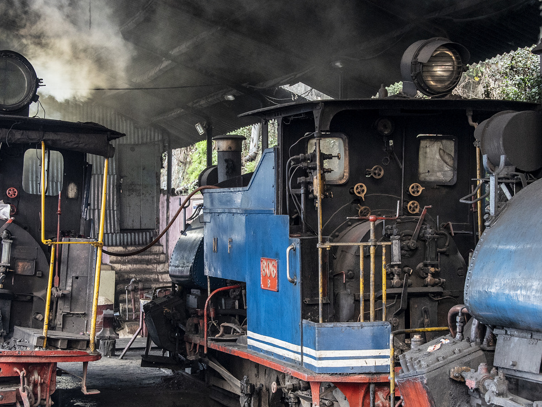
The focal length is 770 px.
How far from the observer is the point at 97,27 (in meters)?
14.5

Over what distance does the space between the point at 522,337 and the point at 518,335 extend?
0.05 meters

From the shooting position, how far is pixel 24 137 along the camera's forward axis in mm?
8132

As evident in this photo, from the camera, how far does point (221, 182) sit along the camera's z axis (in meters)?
9.63

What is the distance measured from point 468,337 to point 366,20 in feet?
21.8

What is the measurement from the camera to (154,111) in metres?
18.5

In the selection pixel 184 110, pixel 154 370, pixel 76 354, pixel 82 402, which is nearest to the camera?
pixel 76 354

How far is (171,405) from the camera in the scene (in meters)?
9.59

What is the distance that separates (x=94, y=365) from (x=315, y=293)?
6.47 metres

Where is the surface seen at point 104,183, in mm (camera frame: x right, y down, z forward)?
(-1751, -205, 8147)

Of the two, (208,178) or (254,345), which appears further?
(208,178)

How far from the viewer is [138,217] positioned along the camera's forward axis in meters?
17.8

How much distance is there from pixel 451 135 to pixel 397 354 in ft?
8.03

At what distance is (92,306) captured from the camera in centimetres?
804

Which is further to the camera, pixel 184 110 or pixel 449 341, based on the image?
pixel 184 110

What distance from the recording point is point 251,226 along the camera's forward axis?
801cm

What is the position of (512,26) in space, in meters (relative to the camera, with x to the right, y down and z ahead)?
(3.01, -2.20, 9.70)

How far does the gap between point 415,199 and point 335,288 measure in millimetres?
1354

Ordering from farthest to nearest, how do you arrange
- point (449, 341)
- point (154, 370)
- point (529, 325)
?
point (154, 370), point (449, 341), point (529, 325)

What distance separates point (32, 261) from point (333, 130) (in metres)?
3.57

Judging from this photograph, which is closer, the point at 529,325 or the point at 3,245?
the point at 529,325

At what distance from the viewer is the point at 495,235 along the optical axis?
496cm

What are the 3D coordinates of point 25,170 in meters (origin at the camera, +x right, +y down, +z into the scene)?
(-2.79, -0.37, 8.82)
